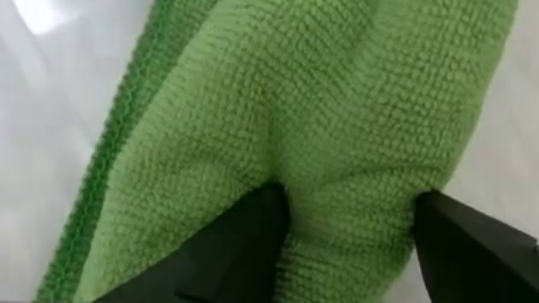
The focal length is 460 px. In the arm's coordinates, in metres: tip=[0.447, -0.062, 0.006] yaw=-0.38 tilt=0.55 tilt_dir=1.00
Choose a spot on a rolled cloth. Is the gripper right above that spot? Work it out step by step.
Rolled cloth: pixel (350, 179)
Spot straight below the gripper: (350, 215)
Offset right in the image ~ -0.003 m
Offset up in the image ~ 0.007 m
Image right, in the arm's axes = (cos(yaw), sin(yaw)) = (cos(-0.38), sin(-0.38)) = (0.929, -0.371)
Image up, in the arm's axes = (-sin(yaw), cos(yaw)) = (0.371, 0.929)
Move = offset right * image right + offset up * image up = -0.003 * (0.929, -0.371) + 0.007 * (0.371, 0.929) = (0.000, 0.008) m
Goal = tip + move = (0.447, -0.062) + (0.000, 0.008) = (0.447, -0.054) m
Distance to move = sqrt(0.000**2 + 0.008**2) = 0.008 m
Lined up (within 0.02 m)? 0.008 < 0.02, so yes
